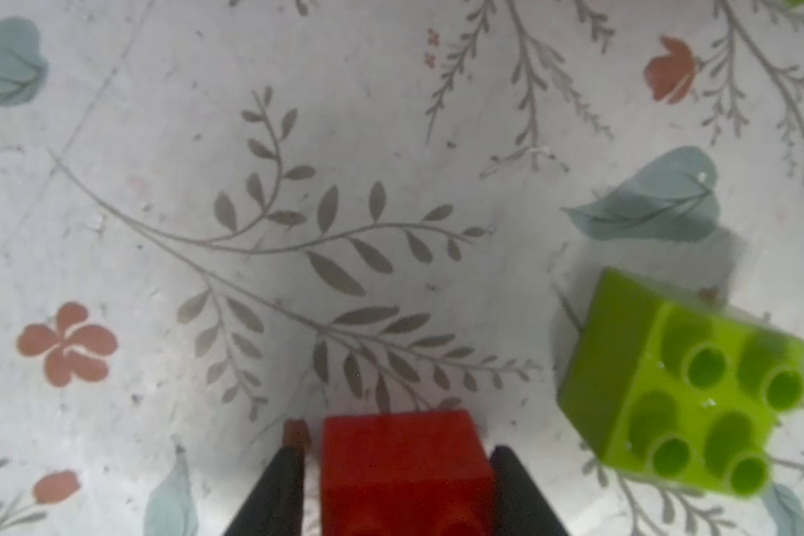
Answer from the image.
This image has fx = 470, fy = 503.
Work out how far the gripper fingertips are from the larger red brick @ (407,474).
approximately 13 millimeters
